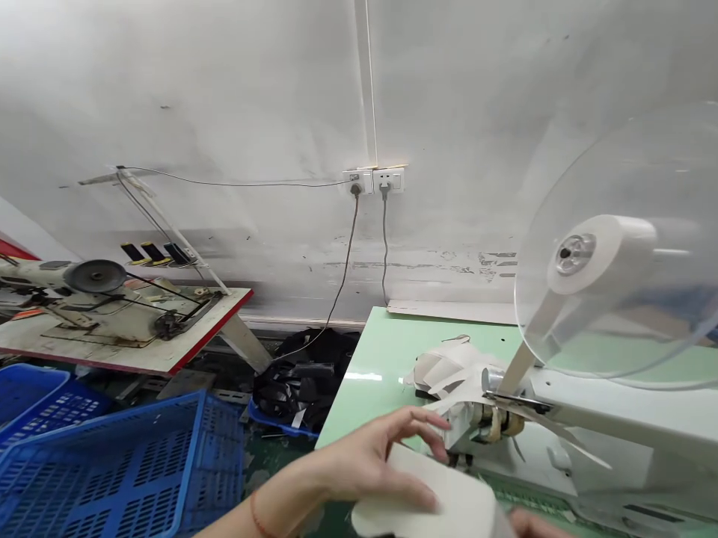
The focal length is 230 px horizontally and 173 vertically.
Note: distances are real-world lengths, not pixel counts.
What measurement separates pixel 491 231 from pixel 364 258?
0.47 m

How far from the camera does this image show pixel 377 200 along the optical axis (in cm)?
74.1

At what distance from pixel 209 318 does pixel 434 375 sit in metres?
0.90

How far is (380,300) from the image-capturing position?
1158 mm

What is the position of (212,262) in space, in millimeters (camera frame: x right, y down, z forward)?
(-731, -42, 1150)

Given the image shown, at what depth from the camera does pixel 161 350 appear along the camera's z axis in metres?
0.85

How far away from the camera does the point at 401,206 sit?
2.462ft

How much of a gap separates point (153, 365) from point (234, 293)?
0.44m

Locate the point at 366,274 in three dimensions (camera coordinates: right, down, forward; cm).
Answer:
(3.5, 3.5, 107.0)

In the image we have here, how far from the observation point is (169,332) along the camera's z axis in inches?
34.44

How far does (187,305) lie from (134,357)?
0.30 metres

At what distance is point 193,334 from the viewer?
0.89 meters

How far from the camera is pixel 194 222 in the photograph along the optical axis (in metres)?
0.96

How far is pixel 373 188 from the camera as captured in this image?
68.2cm

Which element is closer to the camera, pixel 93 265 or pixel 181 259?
pixel 93 265

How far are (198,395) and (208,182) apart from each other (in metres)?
1.19

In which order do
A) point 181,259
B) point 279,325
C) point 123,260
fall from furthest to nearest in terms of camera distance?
point 279,325 > point 123,260 > point 181,259

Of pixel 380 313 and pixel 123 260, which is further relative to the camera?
pixel 123 260

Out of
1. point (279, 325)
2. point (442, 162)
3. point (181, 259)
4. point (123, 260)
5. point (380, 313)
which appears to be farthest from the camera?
point (279, 325)

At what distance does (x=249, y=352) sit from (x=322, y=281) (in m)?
0.62

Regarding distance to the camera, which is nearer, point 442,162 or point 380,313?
point 442,162

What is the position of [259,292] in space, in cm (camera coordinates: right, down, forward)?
(-54.4, 17.0, 127.5)

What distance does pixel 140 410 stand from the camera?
101.4cm
